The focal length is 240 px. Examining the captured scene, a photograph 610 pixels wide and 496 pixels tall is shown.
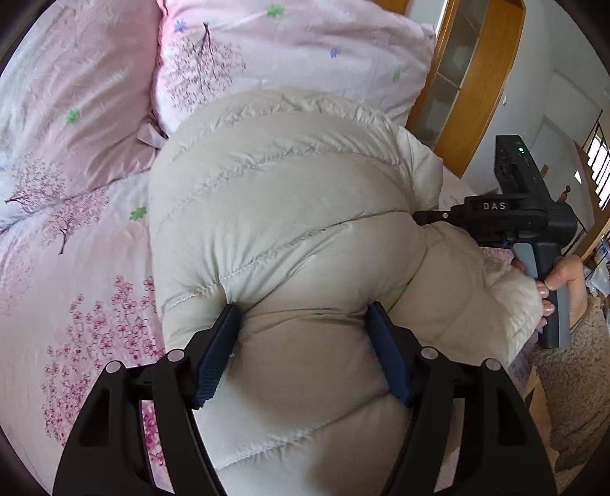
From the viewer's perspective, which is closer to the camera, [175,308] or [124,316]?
[175,308]

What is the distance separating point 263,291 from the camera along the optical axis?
0.360 ft

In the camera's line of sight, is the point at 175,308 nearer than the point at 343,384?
No

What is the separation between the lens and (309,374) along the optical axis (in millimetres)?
90

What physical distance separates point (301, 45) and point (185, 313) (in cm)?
34.8

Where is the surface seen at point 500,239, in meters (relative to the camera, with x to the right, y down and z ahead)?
(0.199, -0.009, 0.176)

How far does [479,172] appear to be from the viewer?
1.427 m

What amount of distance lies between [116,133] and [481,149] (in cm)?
193.2

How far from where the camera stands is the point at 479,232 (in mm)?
178

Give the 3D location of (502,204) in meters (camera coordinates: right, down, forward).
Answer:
(0.140, -0.031, 0.119)

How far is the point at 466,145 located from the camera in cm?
124.9

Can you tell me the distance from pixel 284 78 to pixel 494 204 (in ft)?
1.004

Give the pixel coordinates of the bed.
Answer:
(64, 290)

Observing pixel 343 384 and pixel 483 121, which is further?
pixel 483 121

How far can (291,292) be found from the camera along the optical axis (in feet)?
0.356

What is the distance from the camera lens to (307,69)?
0.269 m

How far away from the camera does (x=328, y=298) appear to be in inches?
4.24

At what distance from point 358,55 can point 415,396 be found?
0.404 meters
